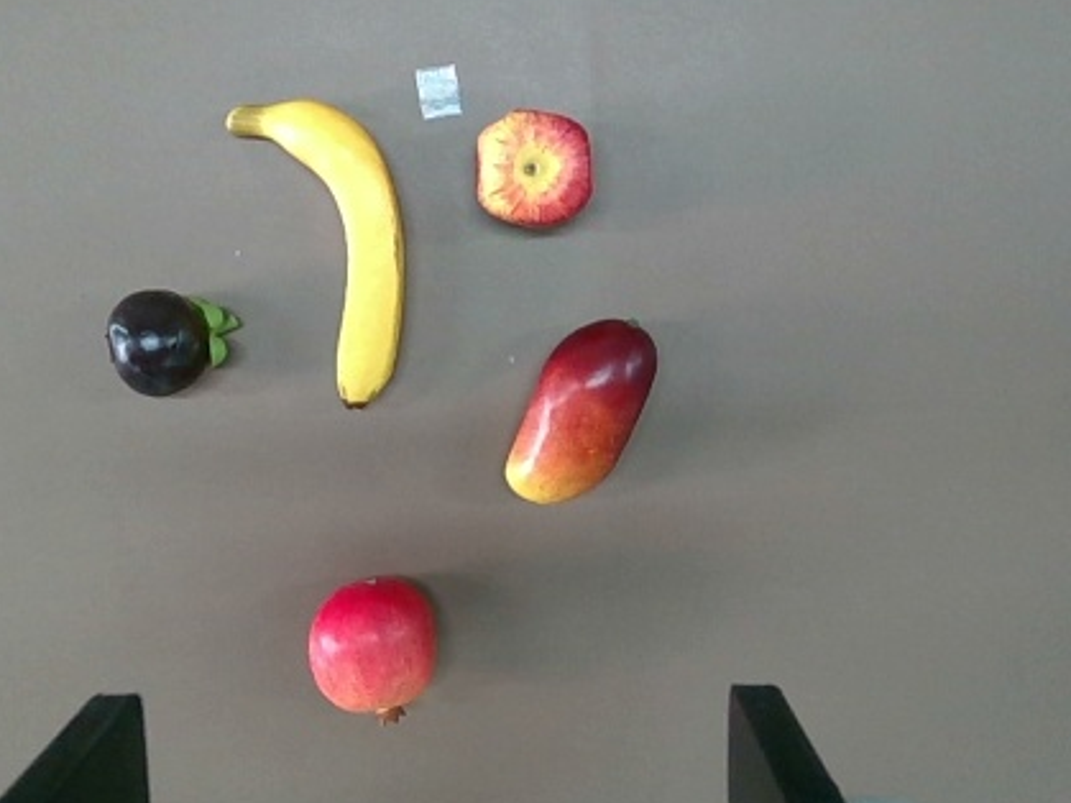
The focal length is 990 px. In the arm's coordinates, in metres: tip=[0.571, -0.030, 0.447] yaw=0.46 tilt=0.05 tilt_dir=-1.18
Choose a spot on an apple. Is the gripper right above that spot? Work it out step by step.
Apple: pixel (535, 172)
Going straight down, the gripper lands at: (492, 338)
Offset right in the image ≈ 0.026 m
Offset up in the image ≈ 0.098 m
Image right, in the arm's axes = (cos(yaw), sin(yaw)) = (cos(0.46), sin(0.46)) = (0.896, 0.444)
Image up, in the arm's axes = (-sin(yaw), cos(yaw)) = (-0.444, 0.896)
Move = offset right · image right + offset up · image up = 0.026 · (0.896, 0.444) + 0.098 · (-0.444, 0.896) = (-0.020, 0.099) m
Target = tip + move = (0.571, -0.030) + (-0.020, 0.099) = (0.551, 0.069) m
Length of the move = √((-0.020)² + 0.099²) = 0.101 m
Lined up (within 0.02 m)? 0.101 ≥ 0.02, so no
